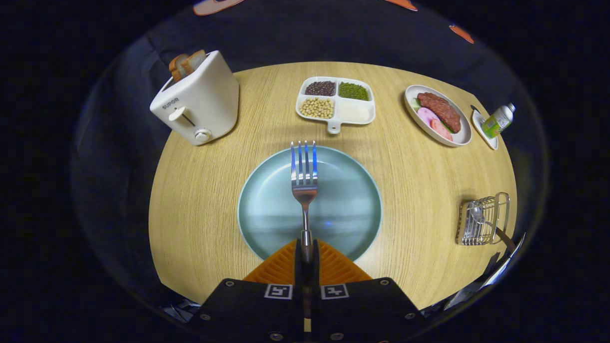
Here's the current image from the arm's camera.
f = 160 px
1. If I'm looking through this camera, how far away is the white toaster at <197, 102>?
21 centimetres
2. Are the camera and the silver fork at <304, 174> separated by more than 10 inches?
no
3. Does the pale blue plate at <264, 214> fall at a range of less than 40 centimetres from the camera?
yes
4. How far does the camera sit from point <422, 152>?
27 centimetres
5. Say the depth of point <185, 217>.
26 centimetres
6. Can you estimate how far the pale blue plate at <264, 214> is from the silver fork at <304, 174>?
12 centimetres
